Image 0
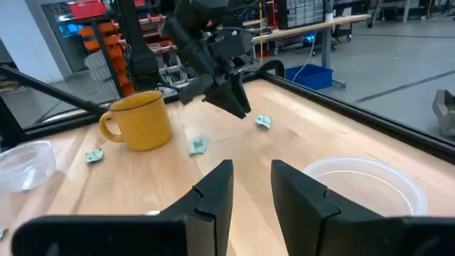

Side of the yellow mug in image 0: left.
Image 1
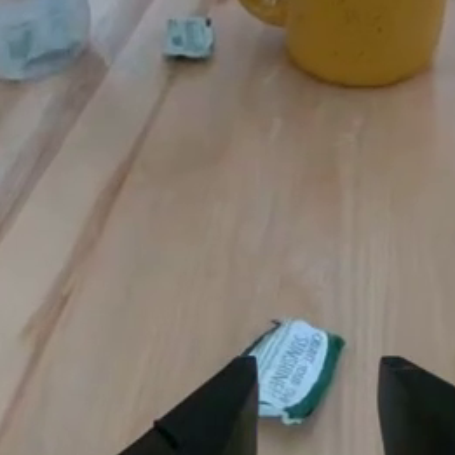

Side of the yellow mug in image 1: right.
